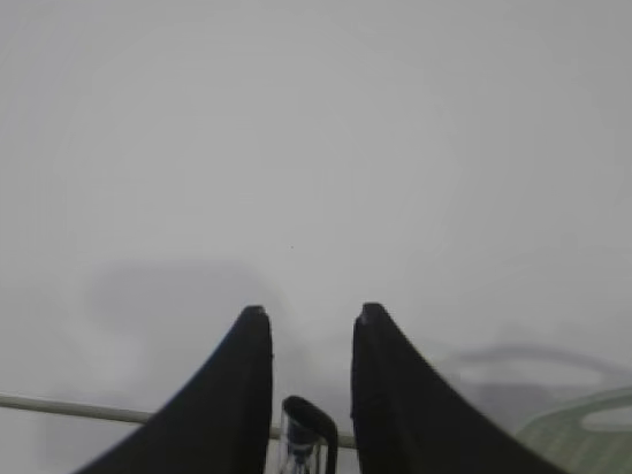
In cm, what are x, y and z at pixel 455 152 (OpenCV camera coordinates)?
(9.0, -5.5, 36.2)

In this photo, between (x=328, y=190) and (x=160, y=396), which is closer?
(x=160, y=396)

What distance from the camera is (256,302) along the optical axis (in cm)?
28.5

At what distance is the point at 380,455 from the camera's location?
9.0 centimetres

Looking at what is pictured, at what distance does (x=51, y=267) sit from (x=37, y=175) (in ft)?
0.241

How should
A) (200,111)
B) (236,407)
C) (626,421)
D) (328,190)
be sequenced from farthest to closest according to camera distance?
(200,111)
(328,190)
(626,421)
(236,407)

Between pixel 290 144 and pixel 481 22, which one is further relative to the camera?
pixel 481 22

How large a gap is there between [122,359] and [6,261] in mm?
90

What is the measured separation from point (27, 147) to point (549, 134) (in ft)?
1.108

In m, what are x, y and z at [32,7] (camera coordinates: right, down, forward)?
(-0.235, -0.190, 0.462)

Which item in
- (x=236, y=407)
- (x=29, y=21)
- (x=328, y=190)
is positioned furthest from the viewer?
(x=29, y=21)

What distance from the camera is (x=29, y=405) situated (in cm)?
24.9

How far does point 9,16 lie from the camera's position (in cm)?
45.1

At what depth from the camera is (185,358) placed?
0.869ft

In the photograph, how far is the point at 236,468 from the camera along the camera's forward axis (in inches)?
2.87

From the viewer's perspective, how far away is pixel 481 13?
479 millimetres

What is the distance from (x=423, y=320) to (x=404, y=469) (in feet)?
0.711

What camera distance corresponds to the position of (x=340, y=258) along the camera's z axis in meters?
0.304

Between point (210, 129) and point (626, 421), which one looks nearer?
point (626, 421)

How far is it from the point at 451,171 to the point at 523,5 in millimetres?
238

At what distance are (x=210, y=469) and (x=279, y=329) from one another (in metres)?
0.210

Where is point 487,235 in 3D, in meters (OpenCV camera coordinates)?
(0.096, -0.001, 0.317)

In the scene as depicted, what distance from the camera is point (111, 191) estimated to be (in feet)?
1.086
